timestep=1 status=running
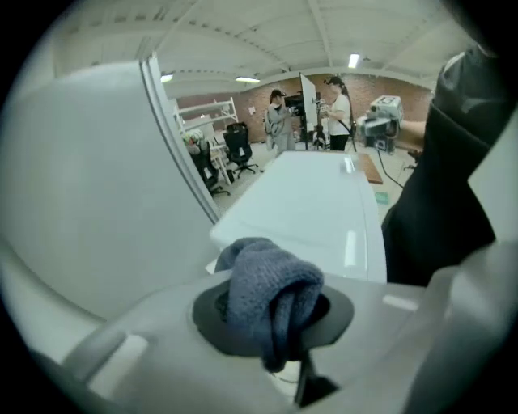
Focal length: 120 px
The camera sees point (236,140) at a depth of 2.1 m.
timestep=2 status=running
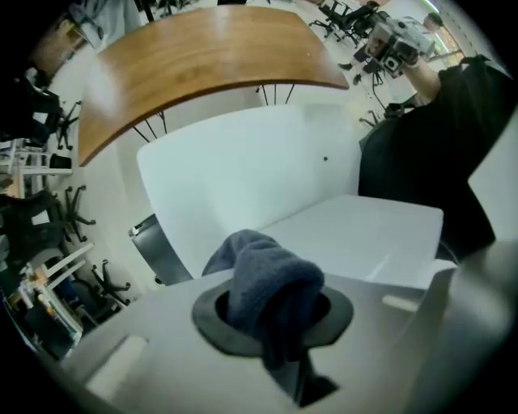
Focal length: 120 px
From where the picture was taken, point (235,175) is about 0.2 m away.
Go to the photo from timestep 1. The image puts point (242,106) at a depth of 4.0 m.
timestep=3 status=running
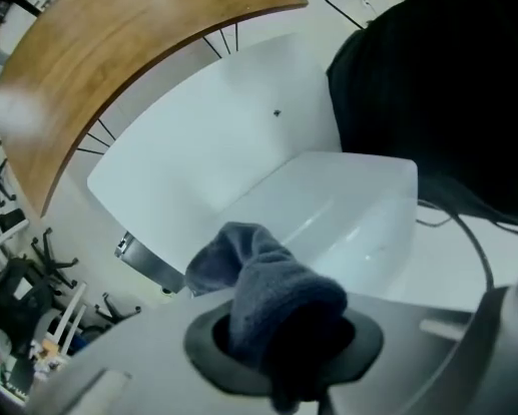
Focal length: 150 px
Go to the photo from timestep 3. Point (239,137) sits 0.3 m from the camera.
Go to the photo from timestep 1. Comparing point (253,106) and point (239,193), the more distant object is point (253,106).
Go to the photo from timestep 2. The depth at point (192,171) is 0.2 m.
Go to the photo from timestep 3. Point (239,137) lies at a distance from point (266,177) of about 0.1 m.
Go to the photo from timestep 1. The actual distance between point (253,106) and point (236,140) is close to 3.1 m.
